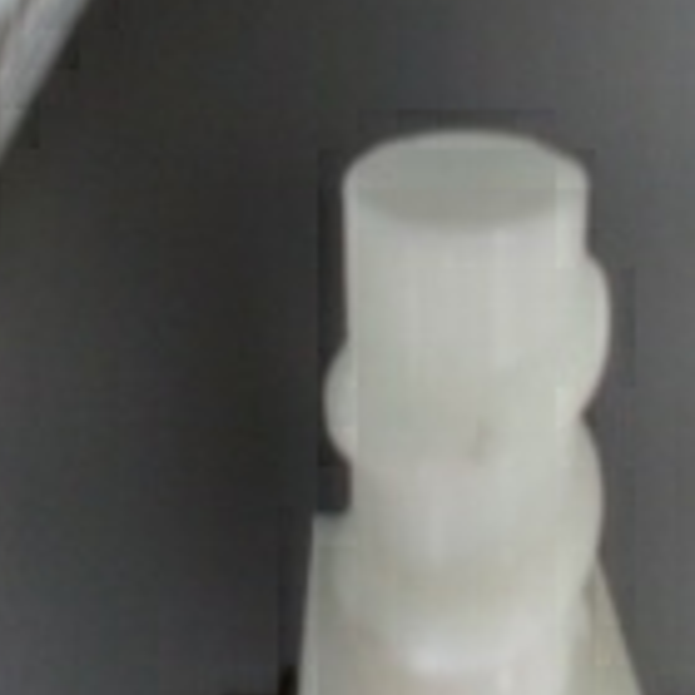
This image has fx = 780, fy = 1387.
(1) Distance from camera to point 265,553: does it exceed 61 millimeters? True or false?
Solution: True.
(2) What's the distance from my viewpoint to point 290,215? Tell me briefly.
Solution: Around 138 millimeters.
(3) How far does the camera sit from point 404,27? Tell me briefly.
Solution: Somewhere near 133 millimeters.
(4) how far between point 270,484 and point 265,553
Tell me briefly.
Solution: Looks like 8 millimeters.
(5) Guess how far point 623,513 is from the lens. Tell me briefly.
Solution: Maybe 144 millimeters.
